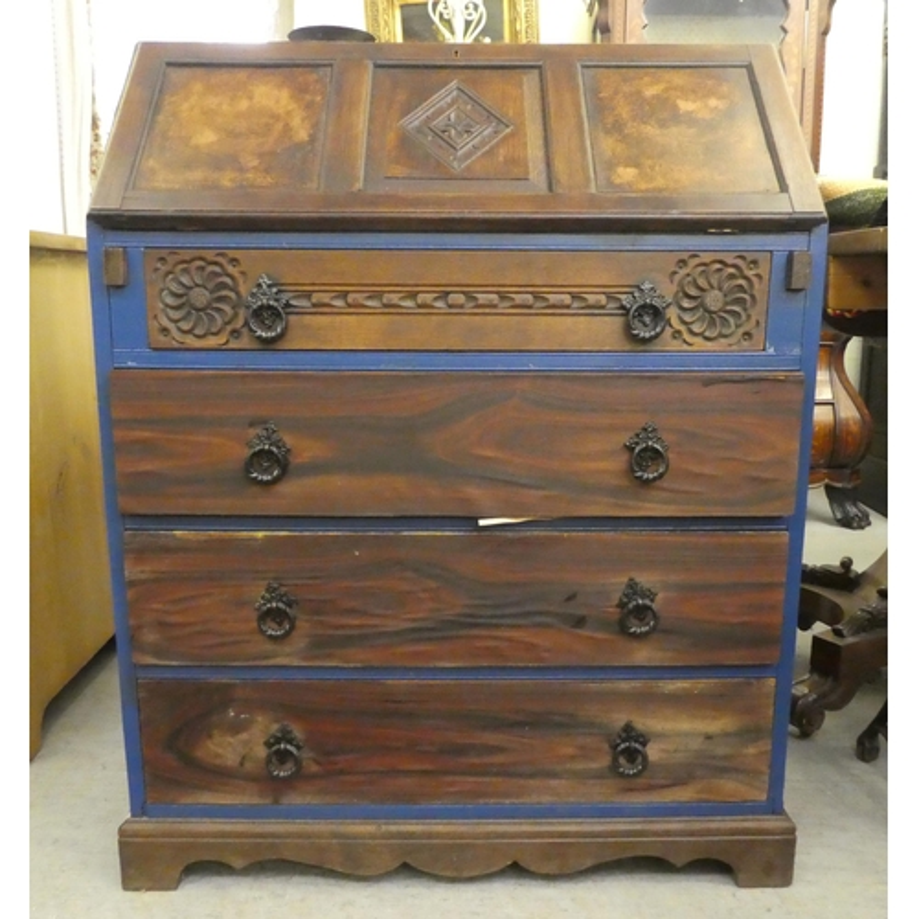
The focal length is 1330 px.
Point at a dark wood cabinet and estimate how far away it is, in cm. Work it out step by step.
Pixel: (458, 454)
Endpoints: (451, 873), (458, 50)
Size in the image = sqrt((458 - 451)^2 + (873 - 50)^2) = 823 px
Real size ≈ 93.3 cm
Distance = focal length * real size / size in the image = 1330 * 93.3 / 823 = 150.8 cm
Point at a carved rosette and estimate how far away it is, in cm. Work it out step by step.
Pixel: (199, 298)
Endpoints: (164, 258), (232, 337)
Size in the image = sqrt((232 - 164)^2 + (337 - 258)^2) = 104 px
Real size ≈ 11.4 cm
Distance = focal length * real size / size in the image = 1330 * 11.4 / 104 = 145.8 cm
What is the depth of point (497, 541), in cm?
150.6
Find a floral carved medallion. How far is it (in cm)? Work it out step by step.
Pixel: (717, 298)
Endpoints: (671, 313), (763, 283)
Size in the image = sqrt((763 - 671)^2 + (313 - 283)^2) = 97 px
Real size ≈ 10.6 cm
Distance = focal length * real size / size in the image = 1330 * 10.6 / 97 = 145.3 cm
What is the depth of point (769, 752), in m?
1.564
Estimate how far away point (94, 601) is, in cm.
207.6
